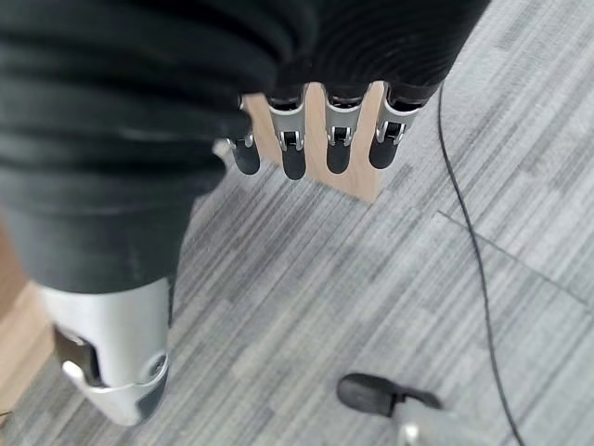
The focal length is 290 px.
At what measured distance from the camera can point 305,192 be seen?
2.140ft

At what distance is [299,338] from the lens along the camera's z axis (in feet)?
1.98

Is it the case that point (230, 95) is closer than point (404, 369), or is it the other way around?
point (230, 95)

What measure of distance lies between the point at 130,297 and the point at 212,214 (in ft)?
2.10

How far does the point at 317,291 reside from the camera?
0.61 m

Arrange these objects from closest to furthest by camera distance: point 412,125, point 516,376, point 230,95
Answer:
point 230,95 → point 516,376 → point 412,125

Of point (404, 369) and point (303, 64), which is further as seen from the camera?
point (404, 369)

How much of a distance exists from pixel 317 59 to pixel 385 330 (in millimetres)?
582

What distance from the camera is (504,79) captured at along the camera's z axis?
0.59 m

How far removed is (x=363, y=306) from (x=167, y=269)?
1.870 feet

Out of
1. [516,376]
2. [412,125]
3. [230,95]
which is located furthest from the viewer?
[412,125]

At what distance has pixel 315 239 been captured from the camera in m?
0.63

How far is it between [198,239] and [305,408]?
0.42 meters

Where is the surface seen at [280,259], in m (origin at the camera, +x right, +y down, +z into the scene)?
(-0.002, 0.049, 0.639)

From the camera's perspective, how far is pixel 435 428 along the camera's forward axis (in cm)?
53.2

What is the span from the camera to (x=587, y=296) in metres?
0.51

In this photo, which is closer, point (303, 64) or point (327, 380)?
point (303, 64)

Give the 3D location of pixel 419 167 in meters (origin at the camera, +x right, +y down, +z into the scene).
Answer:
(0.285, -0.143, 0.610)

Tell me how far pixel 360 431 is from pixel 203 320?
38.0 cm

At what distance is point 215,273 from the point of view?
662mm

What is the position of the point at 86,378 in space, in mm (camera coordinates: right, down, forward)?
(-48, 35, 73)

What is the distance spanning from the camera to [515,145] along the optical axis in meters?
0.57

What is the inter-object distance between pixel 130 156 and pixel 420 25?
0.07 m
